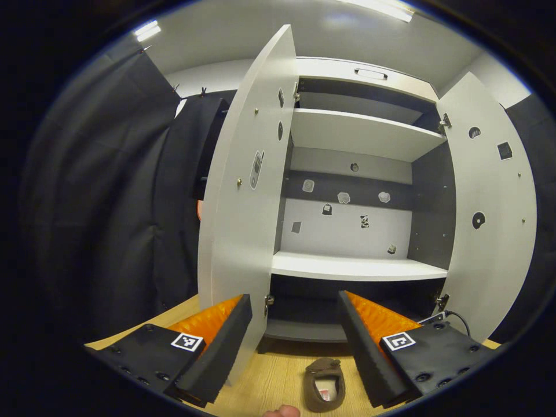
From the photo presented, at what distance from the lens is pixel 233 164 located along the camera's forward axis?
16.1cm

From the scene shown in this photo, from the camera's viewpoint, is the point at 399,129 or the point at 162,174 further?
the point at 162,174

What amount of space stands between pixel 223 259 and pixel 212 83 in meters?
1.365

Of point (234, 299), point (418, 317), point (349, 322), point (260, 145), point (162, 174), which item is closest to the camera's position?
point (349, 322)

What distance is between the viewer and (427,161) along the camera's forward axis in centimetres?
48.7

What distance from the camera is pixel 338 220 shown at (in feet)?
2.217

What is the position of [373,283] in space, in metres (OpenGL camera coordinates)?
(0.350, -0.318, -0.571)

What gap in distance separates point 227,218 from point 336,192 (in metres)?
0.584

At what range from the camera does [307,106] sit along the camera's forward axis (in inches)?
25.51

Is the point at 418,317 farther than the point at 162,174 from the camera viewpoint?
No

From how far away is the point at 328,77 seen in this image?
0.444m

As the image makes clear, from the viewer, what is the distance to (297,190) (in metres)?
0.702

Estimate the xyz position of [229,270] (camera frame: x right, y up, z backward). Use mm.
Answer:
(-49, -70, -171)

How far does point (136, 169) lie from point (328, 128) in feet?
2.918

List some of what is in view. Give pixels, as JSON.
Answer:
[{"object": "shoe", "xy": [325, 385]}]

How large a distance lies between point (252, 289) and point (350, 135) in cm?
58.3

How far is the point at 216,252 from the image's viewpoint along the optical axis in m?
0.145

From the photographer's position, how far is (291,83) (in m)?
0.374
